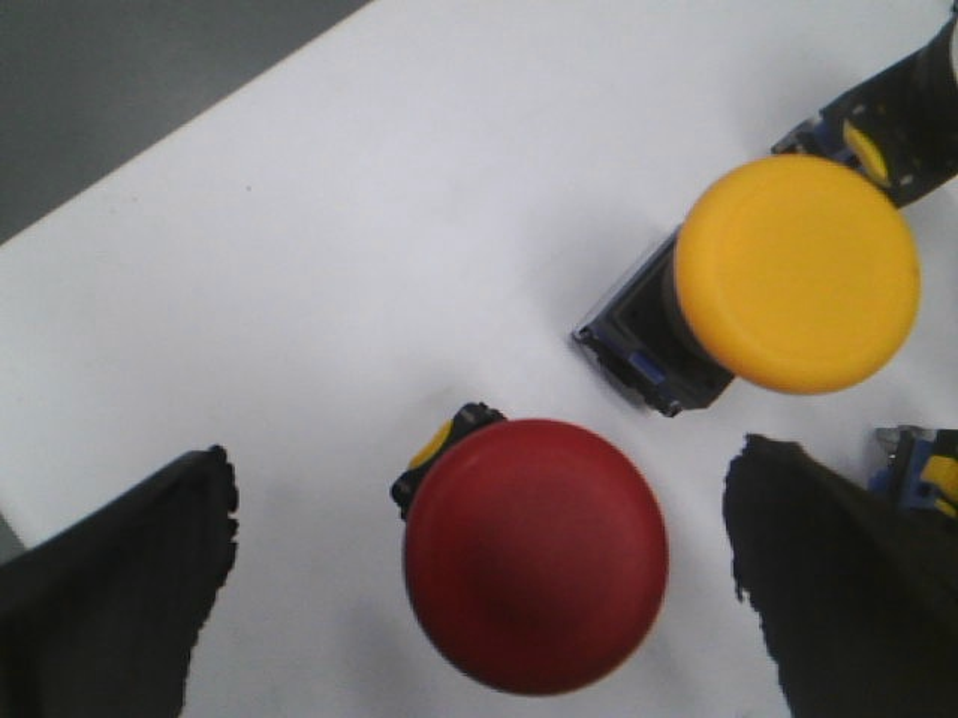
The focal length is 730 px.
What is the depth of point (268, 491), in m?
0.174
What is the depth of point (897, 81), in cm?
15.7
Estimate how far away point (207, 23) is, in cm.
96.7
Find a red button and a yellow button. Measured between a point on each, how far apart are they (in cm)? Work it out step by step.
Red button: at (535, 557), depth ≈ 10.3 cm
Yellow button: at (795, 274), depth ≈ 11.2 cm
Offset across the image ≈ 5.7 cm
Depth offset = 11.2 − 10.3 = 0.9 cm
Straight-line distance = √(offset across the image² + depth offset²) = √(5.7² + 0.9²) = 5.8 cm
